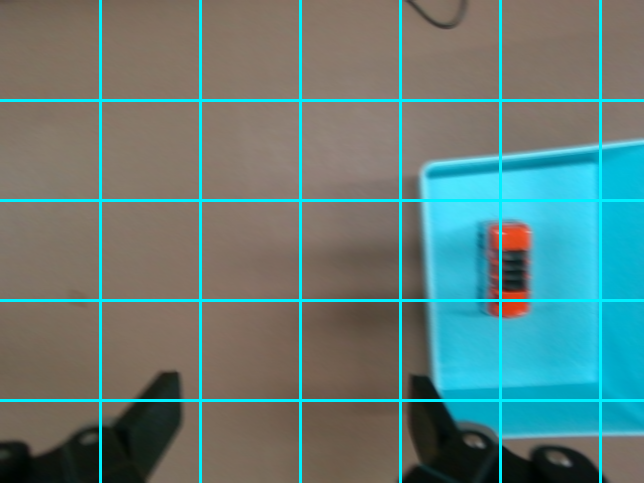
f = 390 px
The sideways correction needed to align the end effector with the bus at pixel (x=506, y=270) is 9.0 in right.
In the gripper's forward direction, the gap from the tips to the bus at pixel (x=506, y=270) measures 11.5 in.
